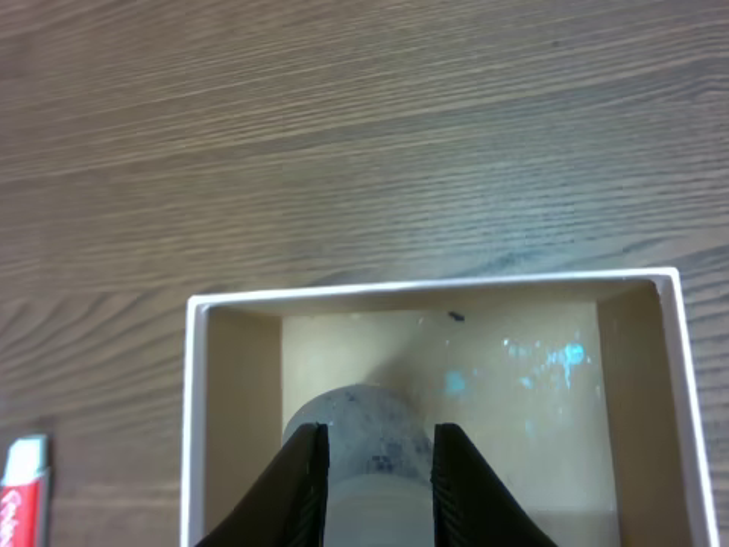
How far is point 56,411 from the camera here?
326mm

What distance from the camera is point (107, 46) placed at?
0.366 metres

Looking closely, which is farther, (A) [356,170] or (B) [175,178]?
(B) [175,178]

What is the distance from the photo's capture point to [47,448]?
0.323 metres

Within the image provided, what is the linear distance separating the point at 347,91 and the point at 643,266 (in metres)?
0.208

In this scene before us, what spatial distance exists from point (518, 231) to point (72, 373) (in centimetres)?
30.1

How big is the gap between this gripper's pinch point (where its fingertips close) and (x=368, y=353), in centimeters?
19.5

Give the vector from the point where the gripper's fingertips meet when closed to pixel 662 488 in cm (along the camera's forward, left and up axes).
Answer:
(9.9, -11.8, -5.2)

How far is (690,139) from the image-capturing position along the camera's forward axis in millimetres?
274

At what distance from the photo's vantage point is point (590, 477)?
25.7cm

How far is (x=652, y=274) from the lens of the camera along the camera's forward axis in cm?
17.1

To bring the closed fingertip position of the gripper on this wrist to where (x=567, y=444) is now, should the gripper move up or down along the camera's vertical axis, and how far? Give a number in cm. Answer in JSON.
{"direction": "down", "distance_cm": 5.8}

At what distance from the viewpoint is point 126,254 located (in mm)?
335

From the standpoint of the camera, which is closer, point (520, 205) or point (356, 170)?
point (520, 205)

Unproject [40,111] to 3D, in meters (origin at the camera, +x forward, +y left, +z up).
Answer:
(0.369, 0.242, 0.121)

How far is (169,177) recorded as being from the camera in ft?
1.108

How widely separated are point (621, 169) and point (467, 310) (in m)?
0.121

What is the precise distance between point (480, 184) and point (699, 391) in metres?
0.162

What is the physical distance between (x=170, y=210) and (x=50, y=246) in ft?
0.309

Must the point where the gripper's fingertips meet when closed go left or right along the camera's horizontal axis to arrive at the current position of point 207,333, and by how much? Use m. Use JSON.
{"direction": "left", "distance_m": 0.067}

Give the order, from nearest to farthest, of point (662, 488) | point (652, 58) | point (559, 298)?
point (662, 488) < point (559, 298) < point (652, 58)

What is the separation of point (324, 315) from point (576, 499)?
170 mm

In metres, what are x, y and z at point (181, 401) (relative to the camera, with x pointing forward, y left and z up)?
(0.310, 0.114, -0.080)

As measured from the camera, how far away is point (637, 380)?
21.3 cm

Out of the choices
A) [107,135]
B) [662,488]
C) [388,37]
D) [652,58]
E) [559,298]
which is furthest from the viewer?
[107,135]

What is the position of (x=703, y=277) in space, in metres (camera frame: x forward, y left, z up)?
(0.261, -0.184, -0.002)

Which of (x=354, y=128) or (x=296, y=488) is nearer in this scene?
(x=296, y=488)
